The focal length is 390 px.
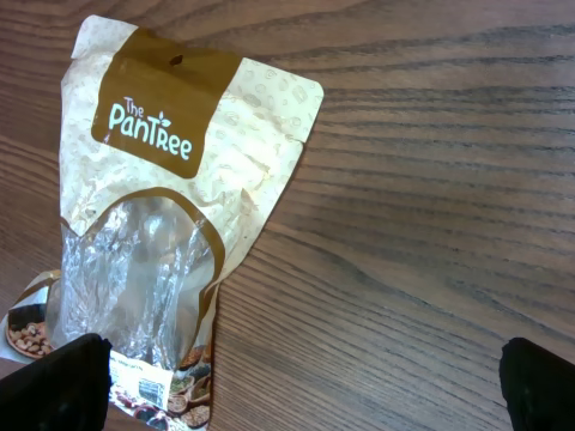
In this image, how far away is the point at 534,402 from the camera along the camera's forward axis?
0.078m

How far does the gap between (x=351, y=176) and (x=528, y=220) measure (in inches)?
2.92

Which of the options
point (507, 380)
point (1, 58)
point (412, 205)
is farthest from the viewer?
point (1, 58)

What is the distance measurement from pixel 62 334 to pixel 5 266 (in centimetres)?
16.2

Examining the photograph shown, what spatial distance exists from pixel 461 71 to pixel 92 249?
0.196 meters

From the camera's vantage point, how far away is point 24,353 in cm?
25.2

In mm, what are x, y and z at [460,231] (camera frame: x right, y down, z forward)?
(72, 7, 156)

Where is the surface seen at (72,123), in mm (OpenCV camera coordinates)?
(-114, -49, 214)

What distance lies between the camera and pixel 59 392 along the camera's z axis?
0.080 meters

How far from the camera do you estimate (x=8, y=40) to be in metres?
0.282

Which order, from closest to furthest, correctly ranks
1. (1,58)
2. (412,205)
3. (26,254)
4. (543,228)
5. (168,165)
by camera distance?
(543,228) < (412,205) < (168,165) < (1,58) < (26,254)

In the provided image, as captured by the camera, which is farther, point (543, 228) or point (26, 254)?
point (26, 254)

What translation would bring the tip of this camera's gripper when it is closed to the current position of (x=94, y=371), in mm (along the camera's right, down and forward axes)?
(-51, 1, -3)

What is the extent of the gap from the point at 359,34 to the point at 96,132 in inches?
5.62

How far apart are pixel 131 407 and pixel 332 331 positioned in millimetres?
145

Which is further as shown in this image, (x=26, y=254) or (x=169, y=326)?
(x=26, y=254)

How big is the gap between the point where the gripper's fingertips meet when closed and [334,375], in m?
0.115

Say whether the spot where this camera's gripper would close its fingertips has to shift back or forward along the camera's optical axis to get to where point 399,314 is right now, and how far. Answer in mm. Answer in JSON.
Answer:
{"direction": "forward", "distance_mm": 80}

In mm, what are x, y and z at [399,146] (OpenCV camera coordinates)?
(48, -29, 162)

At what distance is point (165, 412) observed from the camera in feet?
0.767

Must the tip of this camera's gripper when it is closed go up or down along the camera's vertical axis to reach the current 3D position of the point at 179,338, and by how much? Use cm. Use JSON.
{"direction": "down", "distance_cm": 3.0}

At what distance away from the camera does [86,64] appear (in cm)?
21.4

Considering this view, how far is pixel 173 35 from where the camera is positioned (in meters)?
0.211

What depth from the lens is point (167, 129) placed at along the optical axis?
0.193 metres

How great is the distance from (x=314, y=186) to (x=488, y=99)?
8.2 centimetres

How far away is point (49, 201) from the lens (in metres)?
0.292

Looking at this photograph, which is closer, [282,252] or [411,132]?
[411,132]
